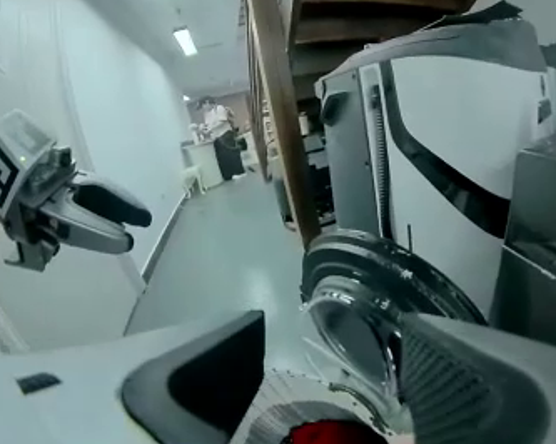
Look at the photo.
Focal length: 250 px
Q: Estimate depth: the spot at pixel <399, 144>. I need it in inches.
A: 20.9 inches
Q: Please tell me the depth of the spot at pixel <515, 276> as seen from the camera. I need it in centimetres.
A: 24.0 centimetres
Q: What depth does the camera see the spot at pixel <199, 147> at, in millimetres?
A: 4000 millimetres
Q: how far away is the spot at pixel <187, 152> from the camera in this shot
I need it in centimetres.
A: 411.5 centimetres
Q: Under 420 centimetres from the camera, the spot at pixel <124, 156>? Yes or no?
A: yes
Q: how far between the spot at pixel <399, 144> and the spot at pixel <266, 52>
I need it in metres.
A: 1.102 metres
